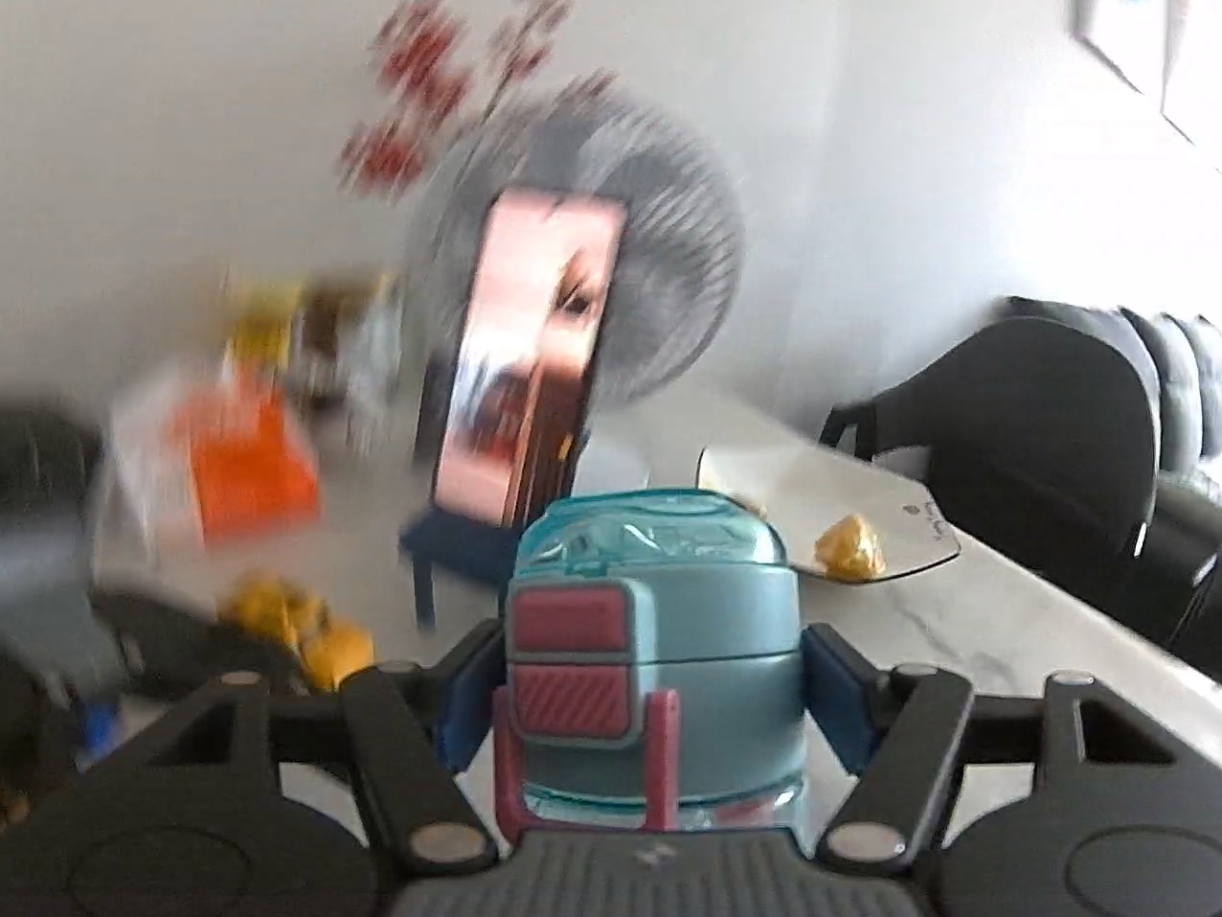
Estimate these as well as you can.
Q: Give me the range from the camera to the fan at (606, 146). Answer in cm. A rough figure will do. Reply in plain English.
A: The fan at (606, 146) sits 36 cm from the camera.
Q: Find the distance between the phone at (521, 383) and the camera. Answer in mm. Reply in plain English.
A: Seen from the camera, the phone at (521, 383) lies at a depth of 321 mm.
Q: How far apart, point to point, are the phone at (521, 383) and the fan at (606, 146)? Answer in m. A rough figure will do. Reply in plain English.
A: The phone at (521, 383) and the fan at (606, 146) are 0.14 m apart.
